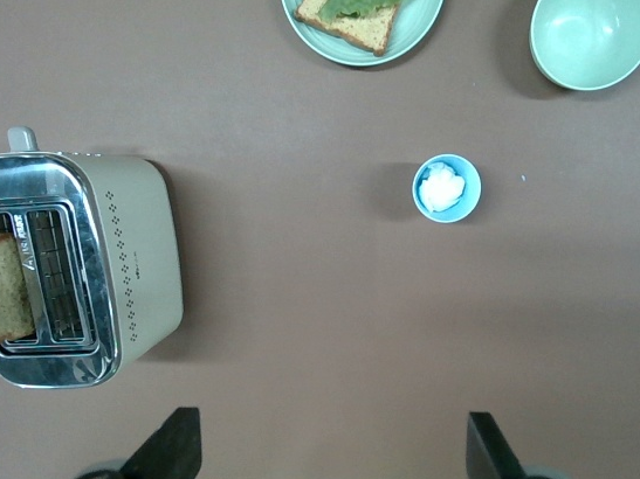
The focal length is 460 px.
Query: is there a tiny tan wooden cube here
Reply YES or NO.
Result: NO
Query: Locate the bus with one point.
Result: Can't see any bus
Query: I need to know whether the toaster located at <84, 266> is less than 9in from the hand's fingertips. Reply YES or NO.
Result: NO
